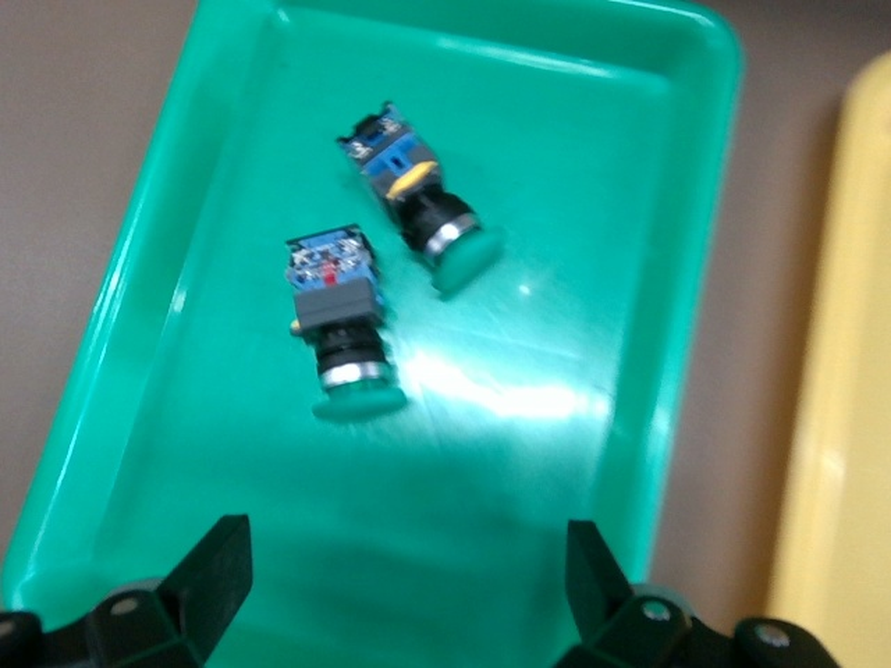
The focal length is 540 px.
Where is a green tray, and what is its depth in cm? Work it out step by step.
Location: (409, 528)
Edge pixels: (107, 272), (683, 377)
Apparent span = √((683 - 107)² + (377 - 272)²) = 585 px
Actual span ≈ 25.0 cm
Depth = focal length · actual span / apparent span = 540 · 25.0 / 585 = 23.1 cm
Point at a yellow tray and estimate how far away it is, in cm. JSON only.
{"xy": [833, 555], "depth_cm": 22.1}
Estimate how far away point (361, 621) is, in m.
0.229
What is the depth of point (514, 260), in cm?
25.3
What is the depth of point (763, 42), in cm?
26.3
